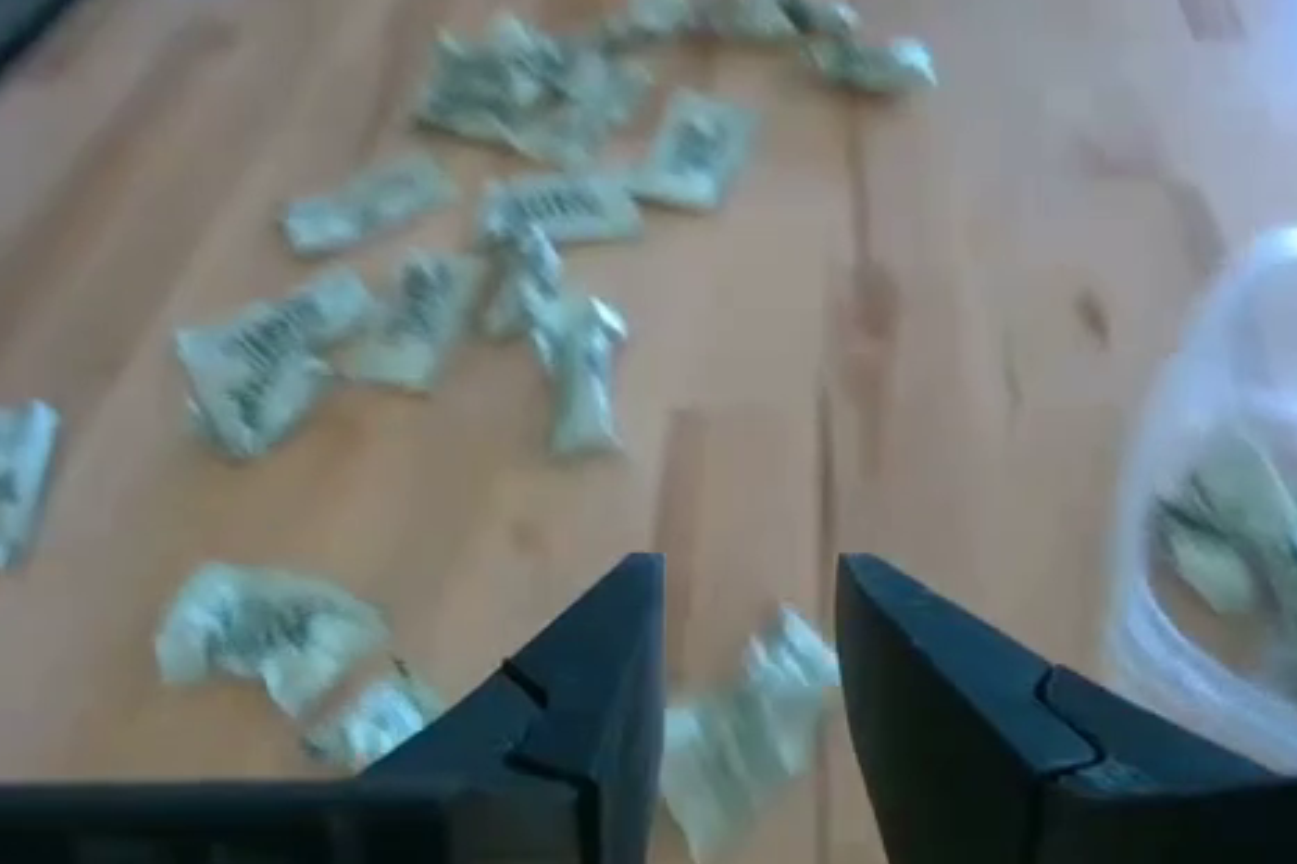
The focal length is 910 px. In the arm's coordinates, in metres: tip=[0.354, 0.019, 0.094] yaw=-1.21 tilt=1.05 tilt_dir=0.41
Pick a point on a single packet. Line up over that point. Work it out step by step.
Single packet: pixel (748, 729)
Where the gripper would land: (780, 852)
Offset right in the picture ~ -0.006 m
Offset up in the picture ~ 0.024 m
Picture right, in the arm's axes = (cos(yaw), sin(yaw)) = (cos(-1.21), sin(-1.21)) = (0.353, -0.936)
Picture up, in the arm's axes = (-sin(yaw), cos(yaw)) = (0.936, 0.353)
Move = offset right * picture right + offset up * picture up = -0.006 * (0.353, -0.936) + 0.024 * (0.936, 0.353) = (0.020, 0.014) m
Target = tip + move = (0.354, 0.019) + (0.020, 0.014) = (0.374, 0.033) m
Length of the move = sqrt(0.020**2 + 0.014**2) = 0.024 m
Lined up to begin with (within 0.02 m)? 0.024 >= 0.02, so no
